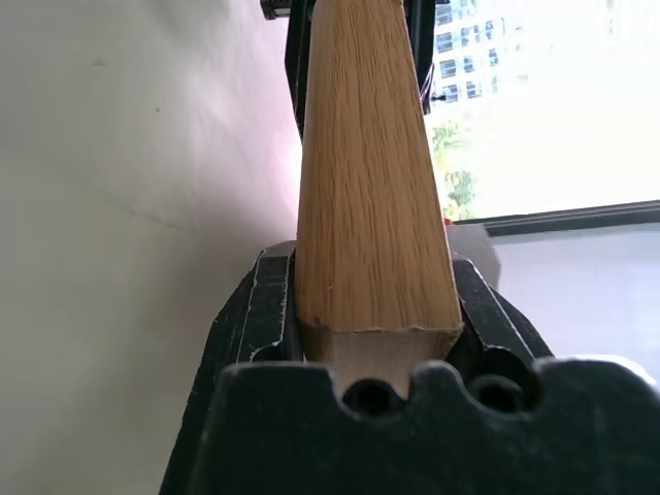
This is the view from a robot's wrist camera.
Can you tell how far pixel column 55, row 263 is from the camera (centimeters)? Pixel column 55, row 263 sits about 9.4 centimeters away.
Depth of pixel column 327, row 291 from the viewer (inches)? It's about 2.6 inches away.
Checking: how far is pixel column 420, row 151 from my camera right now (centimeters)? Maybe 7.8 centimeters.
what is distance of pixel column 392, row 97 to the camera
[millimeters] 84 millimeters.
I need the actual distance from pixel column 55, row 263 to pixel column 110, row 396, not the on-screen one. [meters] Close to 0.036 meters.
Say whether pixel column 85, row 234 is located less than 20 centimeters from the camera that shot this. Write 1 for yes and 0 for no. 1
